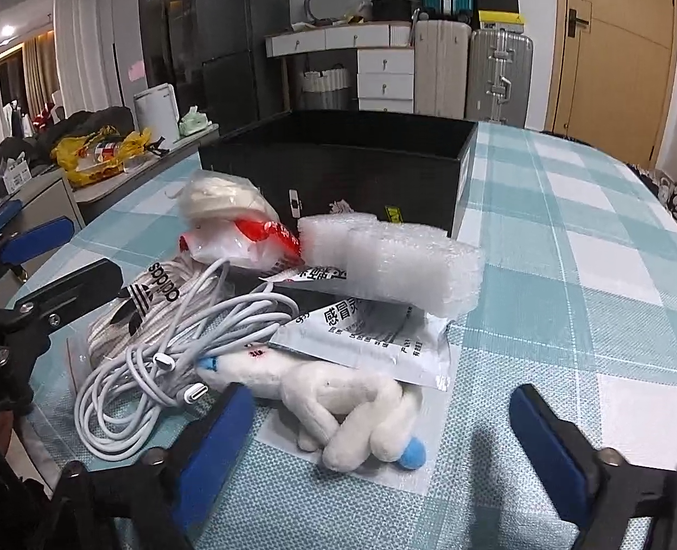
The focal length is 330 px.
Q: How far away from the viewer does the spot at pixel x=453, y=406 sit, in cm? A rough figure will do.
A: approximately 13cm
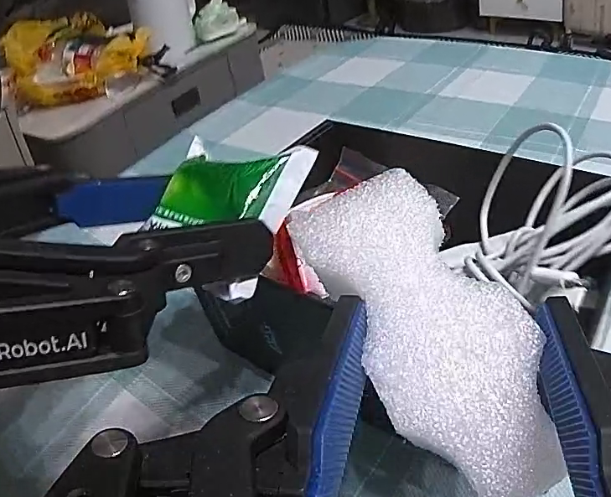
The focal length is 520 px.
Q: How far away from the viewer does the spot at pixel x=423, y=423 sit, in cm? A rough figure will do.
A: approximately 10cm
